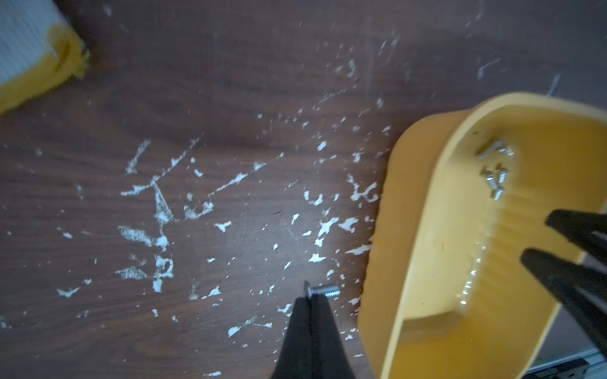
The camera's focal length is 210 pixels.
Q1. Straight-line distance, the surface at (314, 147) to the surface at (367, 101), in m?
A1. 0.053 m

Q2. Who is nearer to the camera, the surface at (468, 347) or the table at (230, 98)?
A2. the table at (230, 98)

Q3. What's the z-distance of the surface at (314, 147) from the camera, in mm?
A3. 166 mm

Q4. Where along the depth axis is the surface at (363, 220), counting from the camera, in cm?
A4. 19.3 cm

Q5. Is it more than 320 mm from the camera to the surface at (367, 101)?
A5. no

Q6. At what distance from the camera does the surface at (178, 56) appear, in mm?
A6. 132 mm

